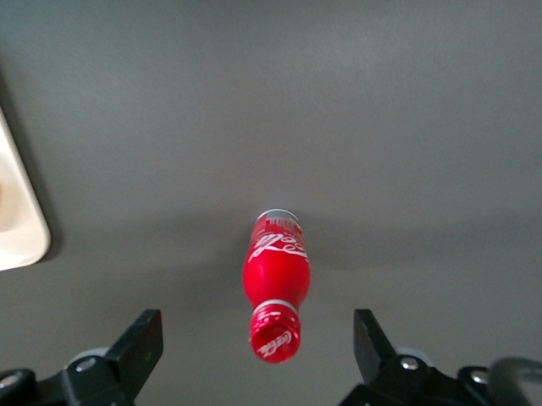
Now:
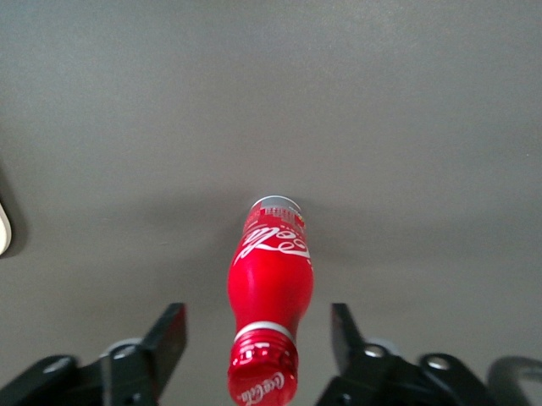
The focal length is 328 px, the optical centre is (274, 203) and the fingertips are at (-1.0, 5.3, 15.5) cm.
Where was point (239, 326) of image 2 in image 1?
[255, 305]
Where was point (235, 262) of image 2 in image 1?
[249, 260]
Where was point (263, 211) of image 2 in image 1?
[268, 222]
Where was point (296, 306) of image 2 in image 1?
[298, 291]
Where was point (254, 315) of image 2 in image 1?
[267, 295]
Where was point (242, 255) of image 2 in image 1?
[255, 254]
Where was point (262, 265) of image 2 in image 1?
[271, 261]
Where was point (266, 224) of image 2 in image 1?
[272, 231]
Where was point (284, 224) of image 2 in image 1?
[287, 232]
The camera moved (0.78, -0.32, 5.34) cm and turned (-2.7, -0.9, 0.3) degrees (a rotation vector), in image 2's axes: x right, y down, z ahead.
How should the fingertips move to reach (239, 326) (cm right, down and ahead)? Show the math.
In image 1: (255, 305)
Lens distortion: small
Corrected for the turn = (255, 305) rotated by (2.7, 0.9, -0.3) degrees = (261, 288)
Shift in y = 288 − 326 = -38 px
Pixels from centre = 288 − 203 = 85 px
Depth = (focal length × move down − pixels from centre × move ahead) / shift = (328 × (-0.32) − 85 × 5.34) / (-38) = (-104.96 − 453.9) / (-38) = -558.86 / (-38) = 14.7 cm
Right of the camera = (x − centre x) × depth / focal length = (239 − 274) × 14.7 / 328 = -1.6 cm
Down from the camera = (y − centre y) × depth / focal length = (326 − 203) × 14.7 / 328 = 5.5 cm
Offset = (right, down, depth) − fingertips = (-1.6, 5.5, 14.7) − (-1.0, 5.3, 15.5) = (-0.6, 0.2, -0.8) cm
Between the fingers? yes
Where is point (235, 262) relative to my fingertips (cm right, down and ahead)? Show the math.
In image 1: (249, 260)
Lens distortion: small
Corrected for the turn = (249, 260) rotated by (2.7, 0.9, -0.3) degrees = (255, 244)
Shift in x = 255 − 235 = 20 px
Pixels from centre = 255 − 274 = -19 px
Depth = (focal length × move right − pixels from centre × move ahead) / shift = (328 × 0.78 − (-19) × 5.34) / 20 = (255.84 − (-101.46)) / 20 = 357.3 / 20 = 17.9 cm
Right of the camera = (x − centre x) × depth / focal length = (235 − 274) × 17.9 / 328 = -2.1 cm
Down from the camera = (y − centre y) × depth / focal length = (262 − 203) × 17.9 / 328 = 3.2 cm
Offset = (right, down, depth) − fingertips = (-2.1, 3.2, 17.9) − (-1.0, 5.3, 15.5) = (-1.1, -2.1, 2.4) cm
Between the fingers? no
